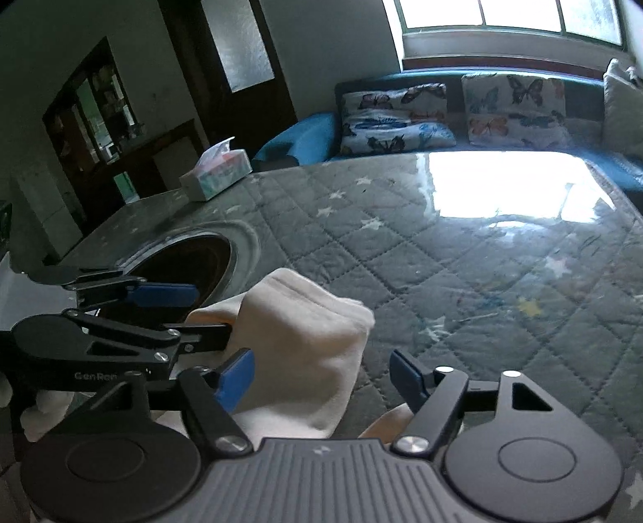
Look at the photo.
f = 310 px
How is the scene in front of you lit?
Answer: Daylight from the window leaves a bright glare on the shiny surface, while the left side of the room is dim.
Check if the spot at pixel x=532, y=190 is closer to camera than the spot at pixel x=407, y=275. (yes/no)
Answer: No
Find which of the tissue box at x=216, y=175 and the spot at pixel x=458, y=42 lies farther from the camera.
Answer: The spot at pixel x=458, y=42
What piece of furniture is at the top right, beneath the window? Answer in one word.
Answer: Sofa
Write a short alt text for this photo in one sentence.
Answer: Black gripper jaws with blue tips reach toward a cream cloth on a grey quilted, star-patterned surface in a living room.
